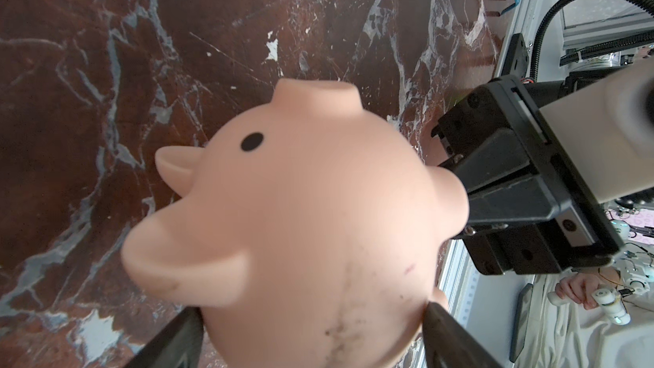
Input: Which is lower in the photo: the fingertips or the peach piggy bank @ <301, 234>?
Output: the fingertips
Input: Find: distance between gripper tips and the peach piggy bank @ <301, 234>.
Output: ~4.3 cm
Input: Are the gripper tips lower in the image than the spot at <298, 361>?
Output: no
